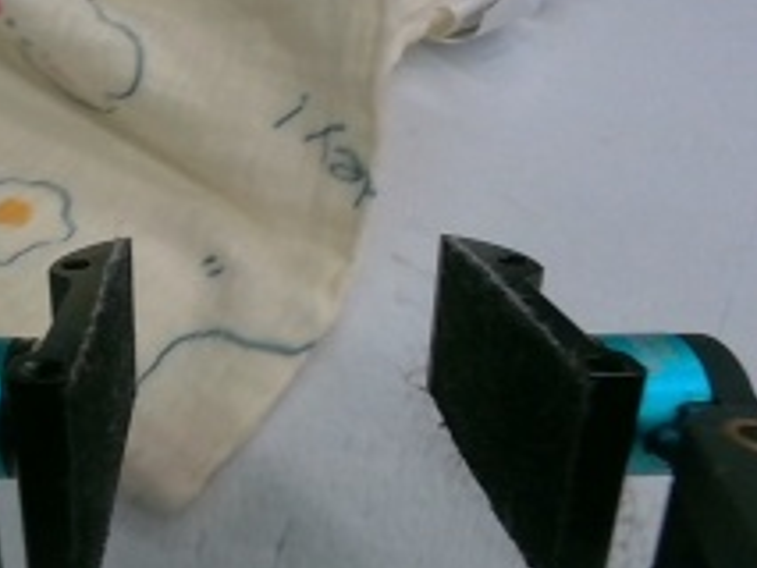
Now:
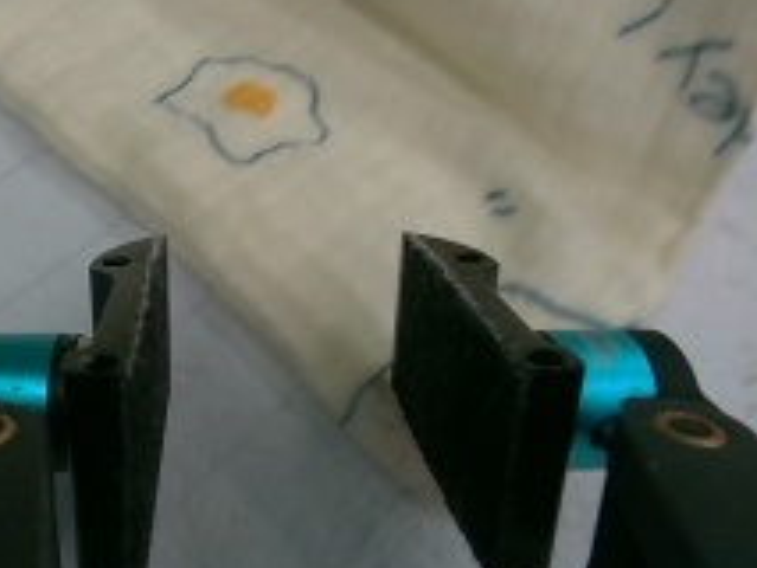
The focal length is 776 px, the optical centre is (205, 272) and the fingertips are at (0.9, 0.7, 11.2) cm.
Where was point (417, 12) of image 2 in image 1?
[137, 125]
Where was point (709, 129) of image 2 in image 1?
[347, 188]
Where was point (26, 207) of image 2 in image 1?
out of view
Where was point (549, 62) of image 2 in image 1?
[228, 153]
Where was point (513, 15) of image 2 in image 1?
[195, 122]
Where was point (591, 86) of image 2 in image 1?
[261, 168]
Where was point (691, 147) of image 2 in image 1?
[337, 203]
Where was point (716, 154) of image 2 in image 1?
[355, 206]
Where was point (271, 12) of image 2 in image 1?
[32, 138]
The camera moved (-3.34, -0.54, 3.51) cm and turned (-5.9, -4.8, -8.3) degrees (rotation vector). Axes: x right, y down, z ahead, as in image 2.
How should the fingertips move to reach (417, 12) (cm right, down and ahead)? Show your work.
In image 1: (137, 125)
Lens distortion: small
Corrected for the turn = (137, 125) rotated by (5.9, 4.8, 8.3) degrees = (229, 37)
Shift in x = 229 - 417 = -188 px
Pixels from centre = 229 - 205 = 24 px
Depth = (focal length * move right - pixels from centre * move ahead) / shift = (776 * (-3.34) - 24 * 3.51) / (-188) = (-2591.84 - 84.24) / (-188) = -2676.08 / (-188) = 14.2 cm
Right of the camera = (x - centre x) * depth / focal length = (417 - 205) * 14.2 / 776 = 3.9 cm
Down from the camera = (y - centre y) * depth / focal length = (12 - 272) * 14.2 / 776 = -4.8 cm
From the fingertips = (right, down, depth) - fingertips = (3.9, -4.8, 14.2) - (0.9, 0.7, 11.2) = (3.0, -5.5, 3.0) cm
Between the fingers? no
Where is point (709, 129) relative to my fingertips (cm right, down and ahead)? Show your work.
In image 1: (347, 188)
Lens distortion: small
Corrected for the turn = (347, 188) rotated by (5.9, 4.8, 8.3) degrees = (435, 131)
Shift in x = 435 - 709 = -274 px
Pixels from centre = 435 - 205 = 230 px
Depth = (focal length * move right - pixels from centre * move ahead) / shift = (776 * (-3.34) - 230 * 3.51) / (-274) = (-2591.84 - 807.3) / (-274) = -3399.14 / (-274) = 12.4 cm
Right of the camera = (x - centre x) * depth / focal length = (709 - 205) * 12.4 / 776 = 8.1 cm
Down from the camera = (y - centre y) * depth / focal length = (129 - 272) * 12.4 / 776 = -2.3 cm
From the fingertips = (right, down, depth) - fingertips = (8.1, -2.3, 12.4) - (0.9, 0.7, 11.2) = (7.2, -3.0, 1.2) cm
Between the fingers? no
